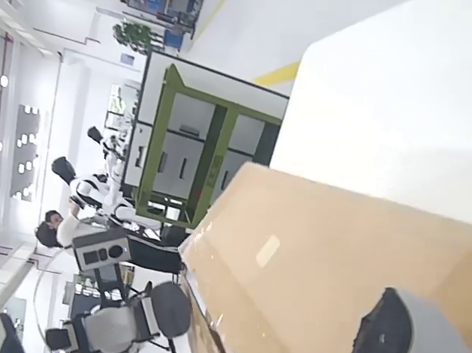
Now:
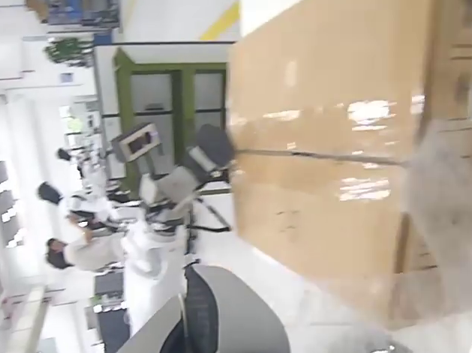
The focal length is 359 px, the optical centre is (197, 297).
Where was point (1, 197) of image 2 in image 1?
[24, 147]
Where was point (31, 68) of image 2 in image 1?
[97, 38]
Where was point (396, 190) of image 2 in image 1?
out of view
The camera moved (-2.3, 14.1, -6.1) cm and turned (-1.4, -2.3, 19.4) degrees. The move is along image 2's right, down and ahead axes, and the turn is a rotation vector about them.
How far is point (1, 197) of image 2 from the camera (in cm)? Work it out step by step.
Match in image 1: (24, 147)
Lens distortion: too large to triangulate
Depth ≈ 661.6 cm
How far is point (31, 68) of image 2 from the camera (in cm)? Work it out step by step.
Match in image 1: (97, 38)
Lens distortion: too large to triangulate
Depth ≈ 594.6 cm
